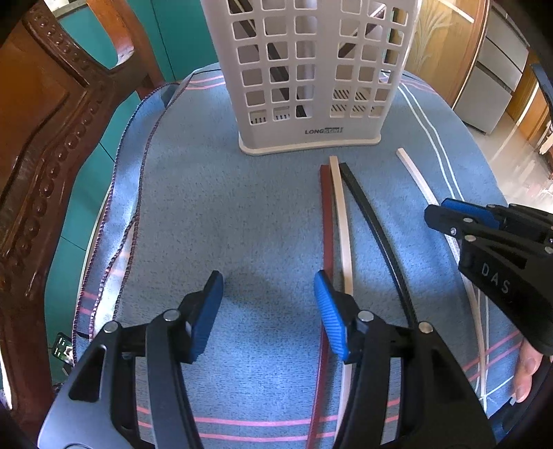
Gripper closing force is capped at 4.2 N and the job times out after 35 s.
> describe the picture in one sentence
Black gripper fingers with blue inner pads reach over a blue striped cloth where several thin sticks lie near a white plastic basket, with part of a carved wooden chair on the left.
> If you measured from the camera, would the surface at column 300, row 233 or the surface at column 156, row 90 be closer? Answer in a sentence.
In the depth comparison of the surface at column 300, row 233 and the surface at column 156, row 90, the closer one is the surface at column 300, row 233.
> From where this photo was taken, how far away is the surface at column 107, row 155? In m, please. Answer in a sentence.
In camera coordinates, the surface at column 107, row 155 has a depth of 0.654 m.
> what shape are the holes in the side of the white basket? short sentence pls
Most of them are roughly rectangular with rounded corners.
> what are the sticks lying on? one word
Cloth
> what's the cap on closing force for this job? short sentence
The closing force is capped at 4.2 N.
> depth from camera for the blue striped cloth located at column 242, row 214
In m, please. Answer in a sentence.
The blue striped cloth located at column 242, row 214 lies at roughly 0.150 m from the camera.
